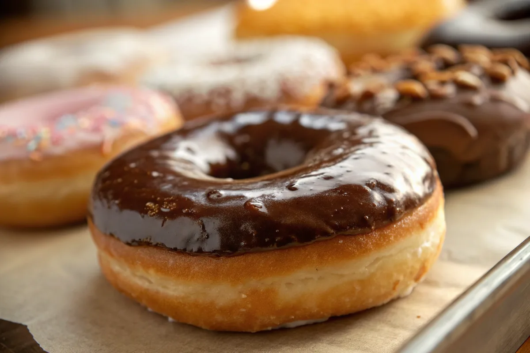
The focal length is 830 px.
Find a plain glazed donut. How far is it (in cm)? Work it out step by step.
Pixel: (268, 218)
Endpoints: (91, 231), (441, 204)
Size in pixels = sqrt((441 - 91)**2 + (231 - 204)**2) = 351 px
Physical size ~ 9.4 cm
Depth = focal length * physical size / size in pixels = 830 * 9.4 / 351 = 22.2 cm
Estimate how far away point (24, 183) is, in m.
0.29
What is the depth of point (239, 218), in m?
0.21
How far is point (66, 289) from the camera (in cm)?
25.8
